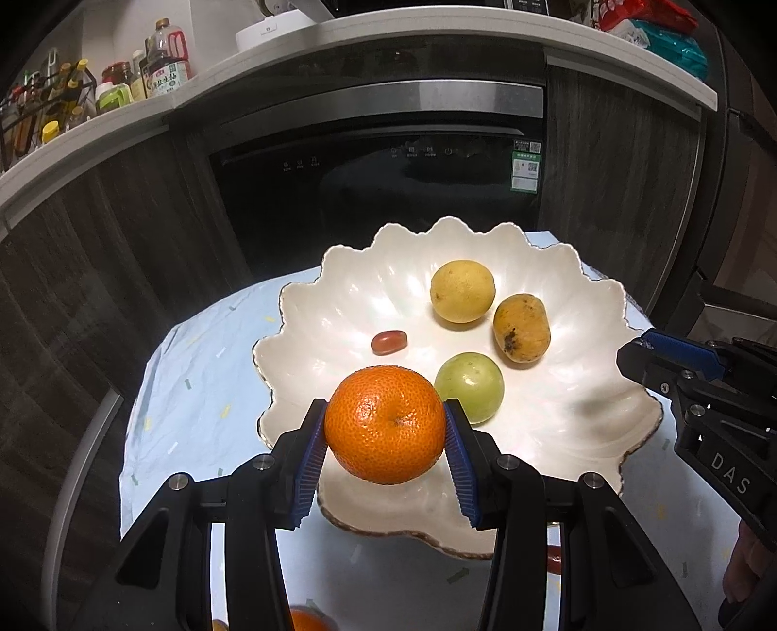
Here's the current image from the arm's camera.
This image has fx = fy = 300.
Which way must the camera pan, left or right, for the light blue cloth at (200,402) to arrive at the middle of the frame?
Left

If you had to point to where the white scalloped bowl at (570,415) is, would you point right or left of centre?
Right

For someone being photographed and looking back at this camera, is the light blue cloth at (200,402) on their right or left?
Right

